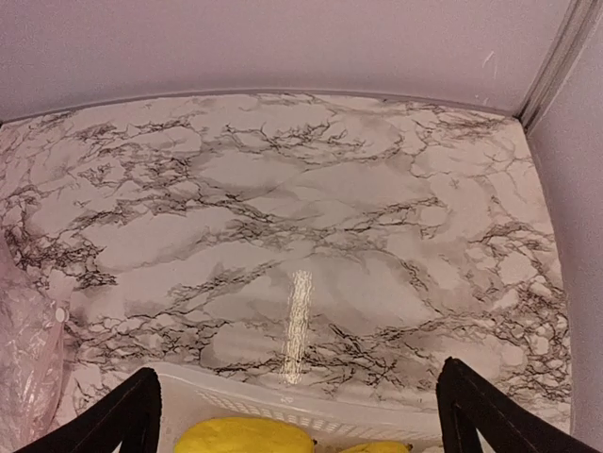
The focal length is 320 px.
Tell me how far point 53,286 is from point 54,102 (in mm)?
436

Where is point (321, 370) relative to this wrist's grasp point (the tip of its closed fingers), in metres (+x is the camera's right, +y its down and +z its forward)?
(0.026, 0.091, 0.201)

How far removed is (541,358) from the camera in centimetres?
27.4

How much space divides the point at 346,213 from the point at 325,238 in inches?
1.56

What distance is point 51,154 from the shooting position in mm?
472

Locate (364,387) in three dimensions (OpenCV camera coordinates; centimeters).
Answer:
(6.8, 15.8, 28.4)

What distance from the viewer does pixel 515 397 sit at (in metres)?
0.260

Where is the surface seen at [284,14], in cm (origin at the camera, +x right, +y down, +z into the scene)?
(-1.3, -28.4, 38.1)

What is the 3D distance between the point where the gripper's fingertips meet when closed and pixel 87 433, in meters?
0.063

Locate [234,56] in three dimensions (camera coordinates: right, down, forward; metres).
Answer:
(-0.092, -0.257, 0.449)

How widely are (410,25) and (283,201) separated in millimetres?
298

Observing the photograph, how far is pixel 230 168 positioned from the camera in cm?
41.5

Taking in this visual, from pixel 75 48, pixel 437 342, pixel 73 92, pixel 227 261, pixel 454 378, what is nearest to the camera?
pixel 454 378

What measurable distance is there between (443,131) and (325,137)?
17.4 cm

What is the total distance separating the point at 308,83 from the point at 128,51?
1.008ft

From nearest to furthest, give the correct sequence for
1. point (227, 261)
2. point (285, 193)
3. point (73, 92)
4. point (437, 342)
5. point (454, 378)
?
1. point (454, 378)
2. point (437, 342)
3. point (227, 261)
4. point (285, 193)
5. point (73, 92)

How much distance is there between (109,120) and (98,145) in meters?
0.059

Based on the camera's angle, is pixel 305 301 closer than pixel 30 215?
Yes

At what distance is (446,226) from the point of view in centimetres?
35.6

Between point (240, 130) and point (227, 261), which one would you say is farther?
point (240, 130)

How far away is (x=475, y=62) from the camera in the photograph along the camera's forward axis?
0.393 meters

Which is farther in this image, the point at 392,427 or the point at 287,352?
the point at 287,352

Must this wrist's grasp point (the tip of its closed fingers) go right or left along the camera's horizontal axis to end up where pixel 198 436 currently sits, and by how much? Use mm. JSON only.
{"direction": "left", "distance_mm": 80}

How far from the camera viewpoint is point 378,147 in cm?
41.5

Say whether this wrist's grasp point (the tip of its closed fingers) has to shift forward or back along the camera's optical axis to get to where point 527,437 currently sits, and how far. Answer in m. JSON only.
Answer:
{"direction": "back", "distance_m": 0.047}

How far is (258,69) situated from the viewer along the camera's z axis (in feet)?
1.539

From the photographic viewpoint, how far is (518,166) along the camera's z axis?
15.35 inches
